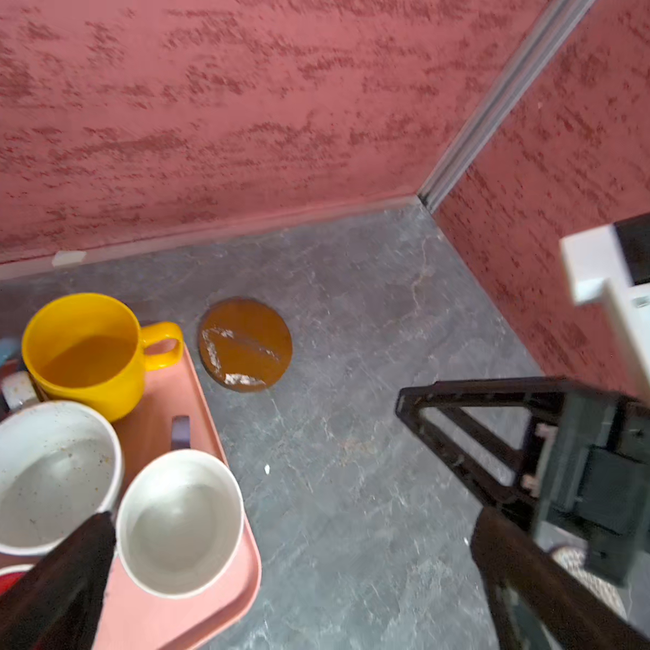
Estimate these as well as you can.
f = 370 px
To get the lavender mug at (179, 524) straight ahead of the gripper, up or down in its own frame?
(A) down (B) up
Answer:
(A)
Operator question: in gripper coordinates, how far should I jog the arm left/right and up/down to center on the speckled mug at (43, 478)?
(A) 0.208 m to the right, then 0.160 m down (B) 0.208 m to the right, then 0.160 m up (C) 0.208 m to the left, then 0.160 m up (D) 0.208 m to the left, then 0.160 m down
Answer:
(D)
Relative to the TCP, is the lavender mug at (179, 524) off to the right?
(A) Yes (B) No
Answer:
(B)
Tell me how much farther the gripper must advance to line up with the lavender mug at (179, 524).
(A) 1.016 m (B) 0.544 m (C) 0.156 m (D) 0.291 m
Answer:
(C)
